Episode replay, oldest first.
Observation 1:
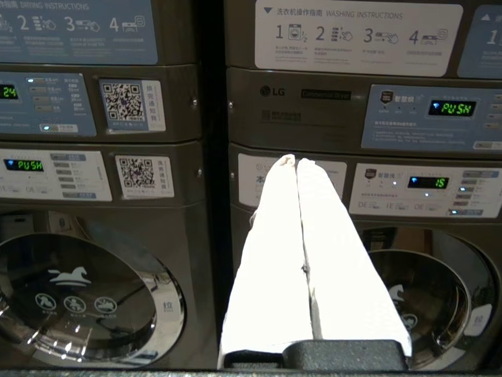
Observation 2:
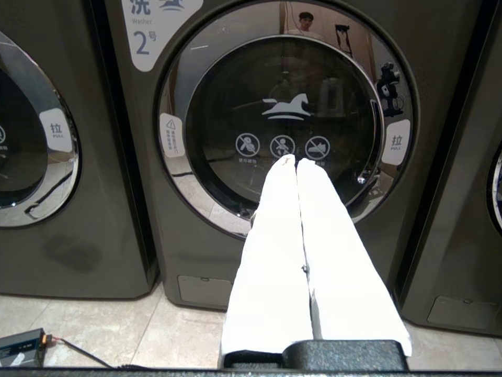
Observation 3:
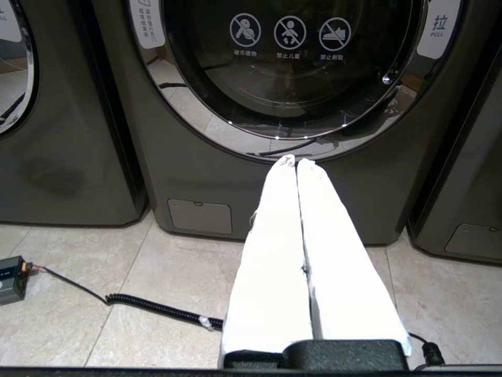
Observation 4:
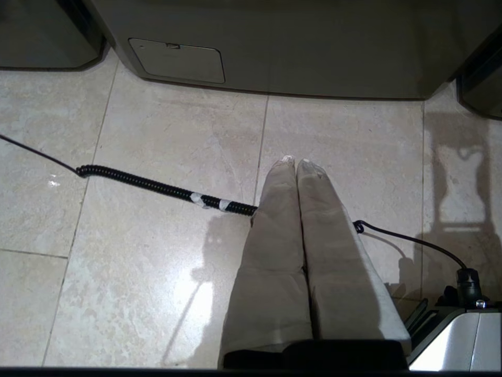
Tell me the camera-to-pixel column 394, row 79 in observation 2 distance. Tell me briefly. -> Depth: 63.4 centimetres.
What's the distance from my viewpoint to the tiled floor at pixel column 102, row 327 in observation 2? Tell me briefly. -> 98.6 centimetres from the camera.
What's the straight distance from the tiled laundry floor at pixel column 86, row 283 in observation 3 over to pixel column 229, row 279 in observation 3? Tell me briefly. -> 34.5 centimetres
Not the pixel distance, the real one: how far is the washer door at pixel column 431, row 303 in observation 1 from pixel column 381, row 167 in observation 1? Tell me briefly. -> Just about 39.8 centimetres.
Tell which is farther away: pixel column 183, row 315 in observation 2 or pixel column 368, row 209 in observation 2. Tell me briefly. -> Farther: pixel column 183, row 315 in observation 2
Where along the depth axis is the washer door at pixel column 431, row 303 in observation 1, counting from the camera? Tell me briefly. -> Roughly 76.2 centimetres.
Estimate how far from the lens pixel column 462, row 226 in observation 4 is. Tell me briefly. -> 64.5 centimetres from the camera.
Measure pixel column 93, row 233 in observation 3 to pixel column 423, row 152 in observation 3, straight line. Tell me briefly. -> Straight line: 85.6 centimetres.
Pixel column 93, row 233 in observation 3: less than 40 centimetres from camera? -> Nope
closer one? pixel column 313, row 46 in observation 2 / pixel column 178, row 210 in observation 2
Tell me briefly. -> The nearer one is pixel column 313, row 46 in observation 2.
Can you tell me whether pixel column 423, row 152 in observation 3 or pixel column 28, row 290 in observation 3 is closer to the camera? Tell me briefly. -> Pretty sure it's pixel column 423, row 152 in observation 3.
